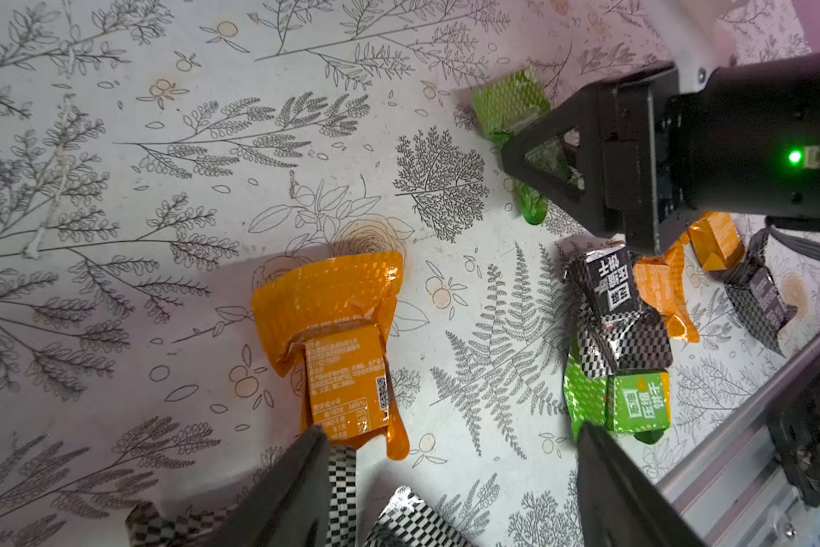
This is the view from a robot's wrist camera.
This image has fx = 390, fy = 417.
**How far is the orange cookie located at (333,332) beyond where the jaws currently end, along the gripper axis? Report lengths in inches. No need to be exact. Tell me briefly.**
Roughly 3 inches.

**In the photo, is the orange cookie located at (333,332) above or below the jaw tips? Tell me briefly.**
The orange cookie located at (333,332) appears above the jaw tips in the photo.

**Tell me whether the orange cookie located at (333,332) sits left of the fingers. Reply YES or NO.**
YES.

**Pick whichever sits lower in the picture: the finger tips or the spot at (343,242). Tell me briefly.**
The finger tips are lower in the picture.

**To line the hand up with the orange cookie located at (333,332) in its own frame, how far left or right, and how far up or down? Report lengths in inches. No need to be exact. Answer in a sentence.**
Move the gripper 2 inches to the left and 1 inch down.

